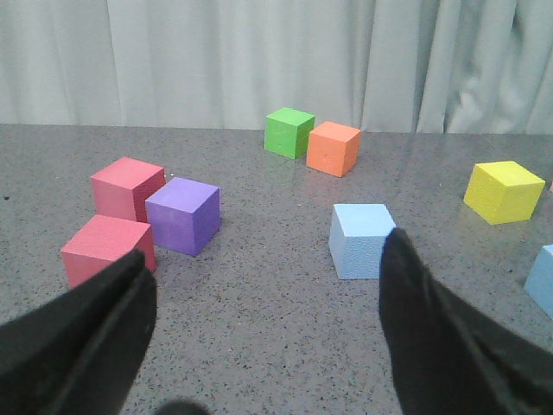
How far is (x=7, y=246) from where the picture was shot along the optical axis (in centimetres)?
48.2

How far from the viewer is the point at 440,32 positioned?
717mm

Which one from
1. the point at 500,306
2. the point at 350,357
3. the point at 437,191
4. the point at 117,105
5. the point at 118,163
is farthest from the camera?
the point at 117,105

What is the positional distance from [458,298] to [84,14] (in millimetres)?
765

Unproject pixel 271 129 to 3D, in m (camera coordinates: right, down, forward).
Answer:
(-0.009, -0.097, 0.697)

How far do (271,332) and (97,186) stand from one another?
0.883 feet

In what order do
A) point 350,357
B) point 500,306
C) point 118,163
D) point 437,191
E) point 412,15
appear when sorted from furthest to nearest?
point 412,15, point 437,191, point 118,163, point 500,306, point 350,357

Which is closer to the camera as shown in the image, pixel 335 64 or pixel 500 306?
pixel 500 306

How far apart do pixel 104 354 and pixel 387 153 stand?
0.693 meters

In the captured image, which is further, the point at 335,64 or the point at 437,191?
the point at 335,64

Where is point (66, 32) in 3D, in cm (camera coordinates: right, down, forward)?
(-34.7, -25.7, 70.5)

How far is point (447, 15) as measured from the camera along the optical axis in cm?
70.3

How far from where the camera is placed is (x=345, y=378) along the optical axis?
0.358 m

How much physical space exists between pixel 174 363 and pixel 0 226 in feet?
1.000

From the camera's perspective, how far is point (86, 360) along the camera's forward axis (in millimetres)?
77

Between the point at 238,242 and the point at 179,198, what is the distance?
8.9cm

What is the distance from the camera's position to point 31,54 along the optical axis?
2.383 feet

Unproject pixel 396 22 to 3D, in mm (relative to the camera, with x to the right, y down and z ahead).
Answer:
(195, -273, 700)

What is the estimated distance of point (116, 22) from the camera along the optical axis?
2.284ft

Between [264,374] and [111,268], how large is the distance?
0.301m

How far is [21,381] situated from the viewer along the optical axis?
0.206 ft

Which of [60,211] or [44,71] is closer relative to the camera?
[60,211]

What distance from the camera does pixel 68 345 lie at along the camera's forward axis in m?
0.073
